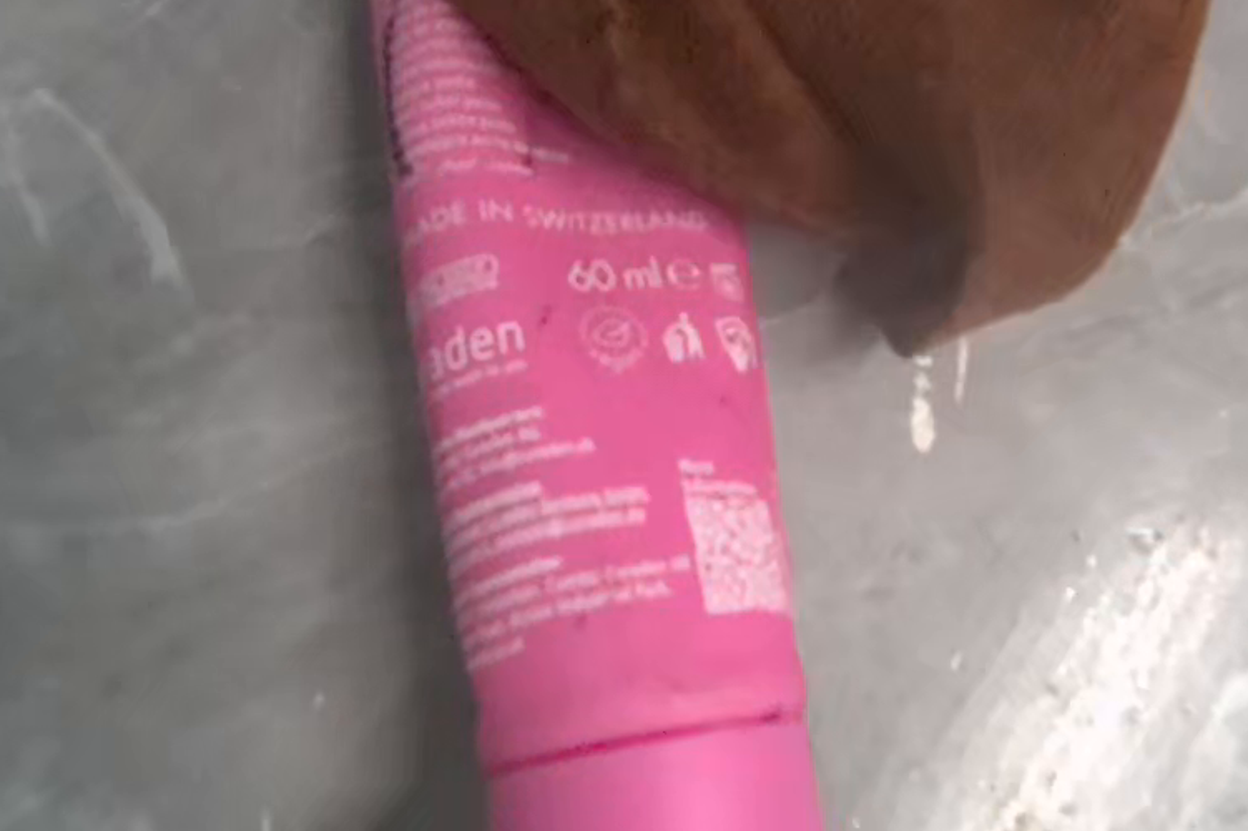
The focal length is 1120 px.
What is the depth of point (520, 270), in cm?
10.4
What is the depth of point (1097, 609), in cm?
13.0
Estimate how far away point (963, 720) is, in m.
0.12
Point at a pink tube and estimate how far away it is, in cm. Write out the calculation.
Position in the image: (580, 283)
Endpoints: (439, 497), (771, 448)
Size in pixels = √((771 - 439)² + (497 - 448)²) = 336 px
Physical size ≈ 3.1 cm
Depth = focal length · physical size / size in pixels = 1120 · 3.1 / 336 = 10.3 cm
